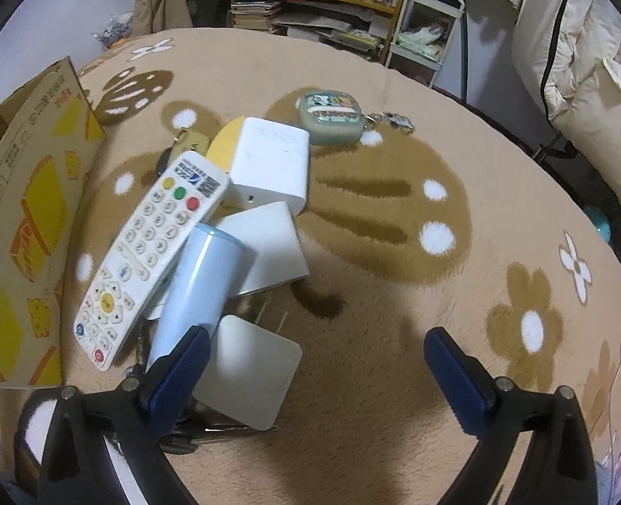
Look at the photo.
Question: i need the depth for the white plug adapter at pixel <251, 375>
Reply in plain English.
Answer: I'd say 0.11 m.

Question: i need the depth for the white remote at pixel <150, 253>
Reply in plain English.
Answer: I'd say 0.12 m.

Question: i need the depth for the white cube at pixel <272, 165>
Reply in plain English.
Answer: I'd say 0.16 m.

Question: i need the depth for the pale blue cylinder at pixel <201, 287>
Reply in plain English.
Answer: I'd say 0.11 m.

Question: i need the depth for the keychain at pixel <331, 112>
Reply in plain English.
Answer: I'd say 0.19 m.

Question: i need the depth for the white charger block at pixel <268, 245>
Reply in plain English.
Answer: I'd say 0.15 m.

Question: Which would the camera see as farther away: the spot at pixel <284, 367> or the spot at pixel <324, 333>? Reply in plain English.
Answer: My answer is the spot at pixel <324, 333>.

